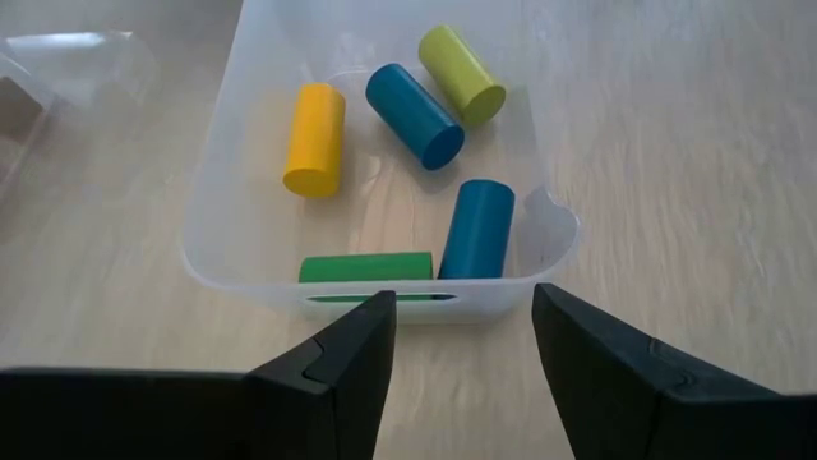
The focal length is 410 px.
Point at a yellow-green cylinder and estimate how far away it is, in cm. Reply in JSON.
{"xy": [472, 88], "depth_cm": 22.5}
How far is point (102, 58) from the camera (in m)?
0.313
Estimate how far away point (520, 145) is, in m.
0.247
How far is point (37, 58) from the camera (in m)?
0.318
